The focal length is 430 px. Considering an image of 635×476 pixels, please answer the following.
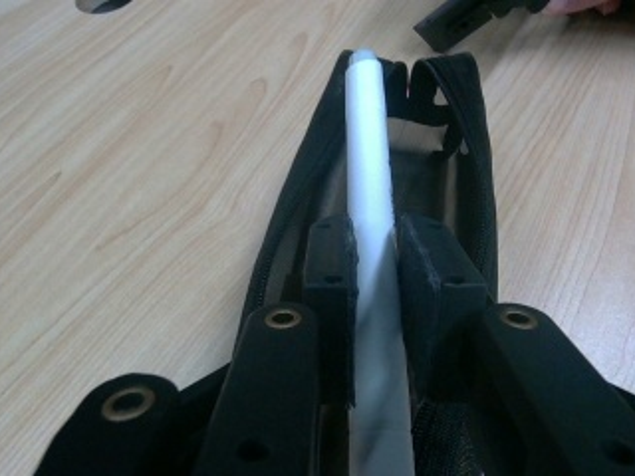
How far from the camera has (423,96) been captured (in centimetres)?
19.9

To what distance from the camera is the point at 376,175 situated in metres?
0.116

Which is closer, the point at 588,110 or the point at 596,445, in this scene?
the point at 596,445

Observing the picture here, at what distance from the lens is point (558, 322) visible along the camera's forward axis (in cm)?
18.1

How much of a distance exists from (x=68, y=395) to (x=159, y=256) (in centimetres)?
7.1

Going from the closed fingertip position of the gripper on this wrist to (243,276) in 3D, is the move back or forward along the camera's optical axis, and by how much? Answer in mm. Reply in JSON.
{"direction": "forward", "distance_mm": 95}

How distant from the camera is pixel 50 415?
0.609 ft

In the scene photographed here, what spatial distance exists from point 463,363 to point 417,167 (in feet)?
0.530

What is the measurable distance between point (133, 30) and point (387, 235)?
291 millimetres

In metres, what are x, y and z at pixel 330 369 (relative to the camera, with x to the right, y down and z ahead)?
(0.003, 0.025, 0.081)

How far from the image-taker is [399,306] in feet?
0.321

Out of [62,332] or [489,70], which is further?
[489,70]

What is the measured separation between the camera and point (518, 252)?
198 mm

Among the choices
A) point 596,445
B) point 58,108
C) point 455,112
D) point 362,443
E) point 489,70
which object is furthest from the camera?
point 58,108

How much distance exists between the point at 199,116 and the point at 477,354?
0.234 meters

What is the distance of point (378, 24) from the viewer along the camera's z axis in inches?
11.39

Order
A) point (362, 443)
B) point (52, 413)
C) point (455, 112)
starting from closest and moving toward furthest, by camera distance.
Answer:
point (362, 443) < point (455, 112) < point (52, 413)

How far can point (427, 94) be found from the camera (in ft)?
0.649

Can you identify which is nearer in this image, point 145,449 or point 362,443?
point 145,449

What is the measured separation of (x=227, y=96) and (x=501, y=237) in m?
0.180

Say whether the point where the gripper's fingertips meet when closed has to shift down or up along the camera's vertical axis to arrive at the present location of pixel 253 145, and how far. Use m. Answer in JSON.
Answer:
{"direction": "up", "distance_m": 0.060}

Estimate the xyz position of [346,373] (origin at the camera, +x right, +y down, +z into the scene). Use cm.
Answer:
(0.6, 2.6, 8.1)

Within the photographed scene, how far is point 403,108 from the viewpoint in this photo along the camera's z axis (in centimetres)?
20.8

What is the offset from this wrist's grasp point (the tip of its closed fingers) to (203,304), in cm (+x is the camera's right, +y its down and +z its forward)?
(-6.7, 2.3, 9.0)

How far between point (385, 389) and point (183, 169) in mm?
190

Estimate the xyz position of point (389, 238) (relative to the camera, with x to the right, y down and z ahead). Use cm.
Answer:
(1.8, 0.0, 10.7)

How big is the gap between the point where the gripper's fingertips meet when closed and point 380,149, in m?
0.034
